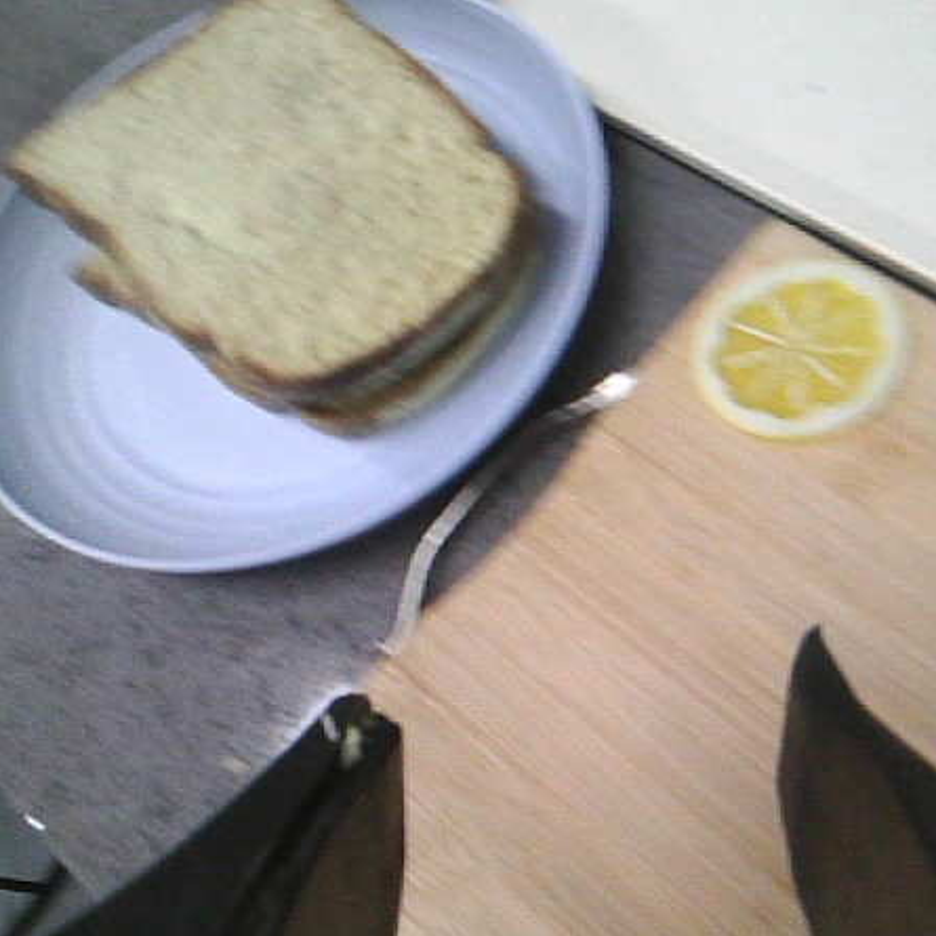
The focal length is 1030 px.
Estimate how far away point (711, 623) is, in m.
0.28
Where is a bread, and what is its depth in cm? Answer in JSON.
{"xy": [282, 188], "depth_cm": 31.1}
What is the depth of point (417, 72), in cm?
32.4
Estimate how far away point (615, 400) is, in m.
0.31
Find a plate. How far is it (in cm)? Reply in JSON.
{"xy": [99, 430], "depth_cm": 35.9}
